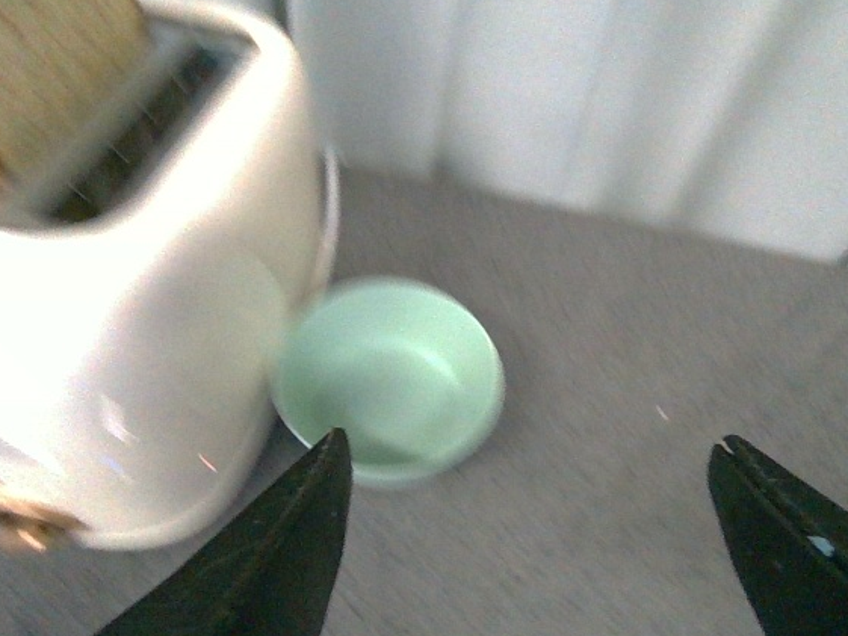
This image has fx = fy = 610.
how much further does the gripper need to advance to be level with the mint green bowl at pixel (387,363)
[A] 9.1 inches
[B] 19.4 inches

A

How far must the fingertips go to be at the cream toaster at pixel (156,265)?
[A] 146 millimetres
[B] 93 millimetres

A

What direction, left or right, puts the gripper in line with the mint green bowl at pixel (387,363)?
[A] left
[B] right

A

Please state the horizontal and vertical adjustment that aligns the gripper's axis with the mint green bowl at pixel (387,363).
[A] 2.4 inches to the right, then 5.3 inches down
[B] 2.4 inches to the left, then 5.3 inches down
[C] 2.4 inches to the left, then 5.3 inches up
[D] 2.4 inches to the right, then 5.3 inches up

B

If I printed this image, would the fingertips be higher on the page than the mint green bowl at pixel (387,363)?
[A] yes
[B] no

B

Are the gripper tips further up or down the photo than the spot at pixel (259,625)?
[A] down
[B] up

B

